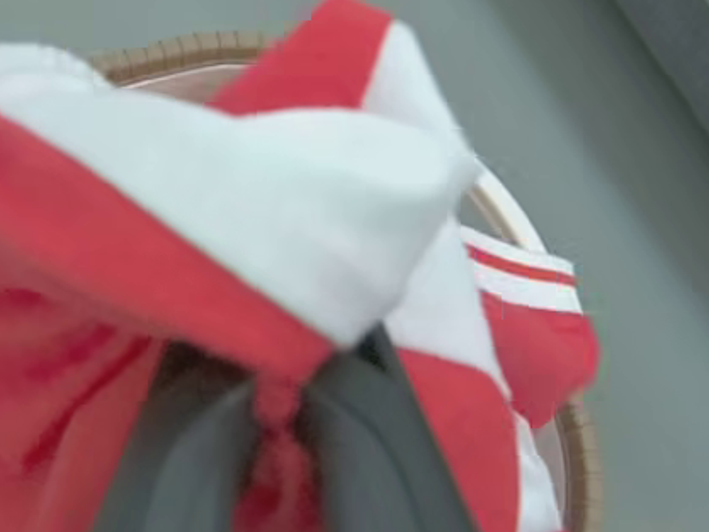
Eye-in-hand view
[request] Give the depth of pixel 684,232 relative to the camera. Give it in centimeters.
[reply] around 53.3 centimeters
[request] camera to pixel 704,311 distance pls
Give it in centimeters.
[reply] around 52.2 centimeters
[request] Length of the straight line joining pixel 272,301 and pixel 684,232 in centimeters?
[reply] around 50.5 centimeters
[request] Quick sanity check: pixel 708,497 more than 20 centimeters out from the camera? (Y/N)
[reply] Y
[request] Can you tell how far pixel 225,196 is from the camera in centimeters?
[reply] around 7.2 centimeters
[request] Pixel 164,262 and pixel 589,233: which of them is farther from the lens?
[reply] pixel 589,233
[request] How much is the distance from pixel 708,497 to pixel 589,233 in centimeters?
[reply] around 15.5 centimeters
